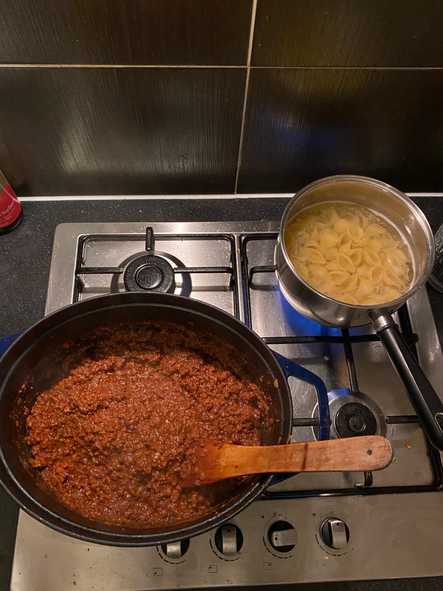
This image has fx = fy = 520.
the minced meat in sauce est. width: 259mm
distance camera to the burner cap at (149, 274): 717mm
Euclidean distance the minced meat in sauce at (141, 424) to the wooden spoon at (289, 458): 208mm
